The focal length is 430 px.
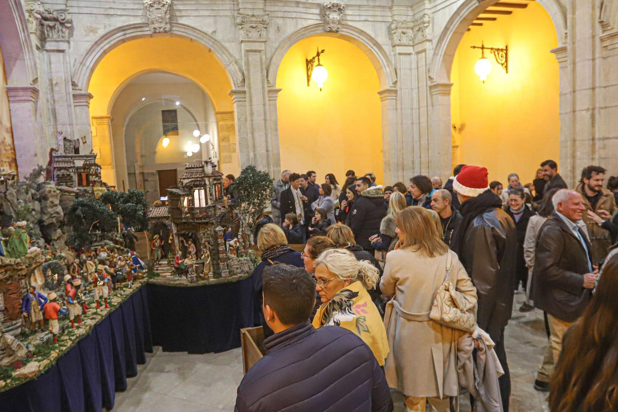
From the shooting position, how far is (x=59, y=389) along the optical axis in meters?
3.11

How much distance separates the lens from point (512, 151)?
12986 millimetres

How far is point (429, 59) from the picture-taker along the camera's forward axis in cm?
1202

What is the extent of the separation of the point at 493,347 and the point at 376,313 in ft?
3.23

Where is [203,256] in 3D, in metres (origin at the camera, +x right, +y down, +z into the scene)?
(-1.31, 0.62, 5.19)

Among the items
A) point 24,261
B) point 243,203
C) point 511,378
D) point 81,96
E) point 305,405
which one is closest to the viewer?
point 305,405

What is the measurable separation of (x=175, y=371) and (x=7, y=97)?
673cm

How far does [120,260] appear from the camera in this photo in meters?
4.95

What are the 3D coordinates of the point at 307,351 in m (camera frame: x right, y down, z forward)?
(-0.01, 0.53, 1.55)

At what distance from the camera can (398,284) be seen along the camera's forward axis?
2826mm

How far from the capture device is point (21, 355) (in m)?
2.93

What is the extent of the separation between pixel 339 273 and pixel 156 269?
392 cm

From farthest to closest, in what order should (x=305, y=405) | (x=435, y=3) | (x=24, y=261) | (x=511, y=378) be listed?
(x=435, y=3)
(x=511, y=378)
(x=24, y=261)
(x=305, y=405)

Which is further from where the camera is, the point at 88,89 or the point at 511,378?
the point at 88,89

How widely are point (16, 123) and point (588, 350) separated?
9610mm

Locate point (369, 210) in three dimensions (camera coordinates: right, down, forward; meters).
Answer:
(0.81, 0.06, 5.82)

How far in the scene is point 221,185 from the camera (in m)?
6.25

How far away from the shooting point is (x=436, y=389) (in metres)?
2.84

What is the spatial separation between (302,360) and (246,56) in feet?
34.1

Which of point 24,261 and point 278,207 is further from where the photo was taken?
point 278,207

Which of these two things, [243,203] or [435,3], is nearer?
[243,203]

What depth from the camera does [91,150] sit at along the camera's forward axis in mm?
10034

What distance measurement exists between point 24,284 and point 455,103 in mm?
14266
